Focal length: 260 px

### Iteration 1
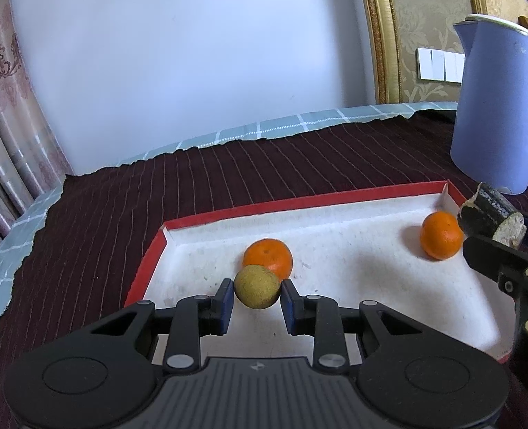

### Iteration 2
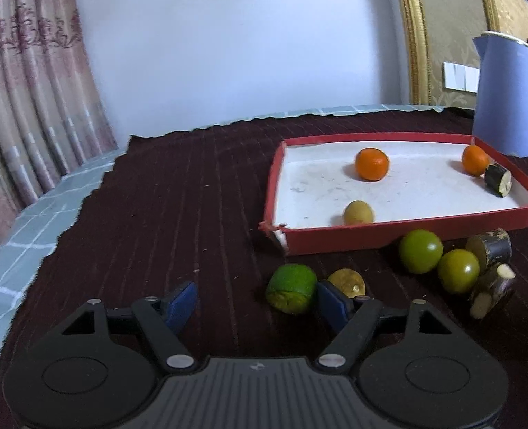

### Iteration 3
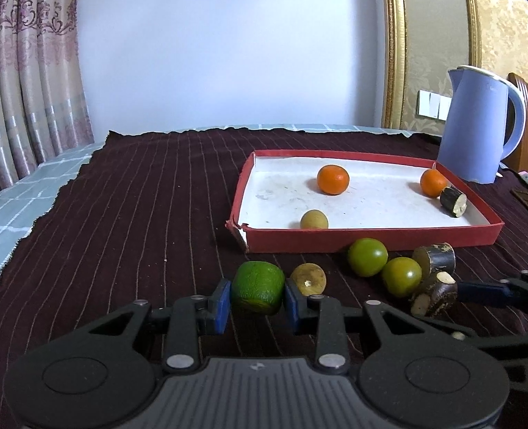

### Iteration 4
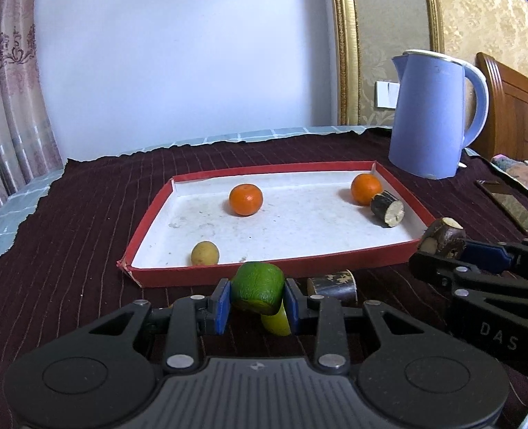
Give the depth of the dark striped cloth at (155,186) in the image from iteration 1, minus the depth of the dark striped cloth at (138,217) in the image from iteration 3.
11.7 cm

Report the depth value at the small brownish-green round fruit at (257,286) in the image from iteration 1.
13.6 cm

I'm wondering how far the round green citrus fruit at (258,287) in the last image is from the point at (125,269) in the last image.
14.4 cm

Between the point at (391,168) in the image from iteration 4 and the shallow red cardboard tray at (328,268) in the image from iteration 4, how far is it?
31.1 cm

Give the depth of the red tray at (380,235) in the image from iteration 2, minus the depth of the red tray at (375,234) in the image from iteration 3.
-2.9 cm

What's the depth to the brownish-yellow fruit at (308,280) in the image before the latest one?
18.3 cm

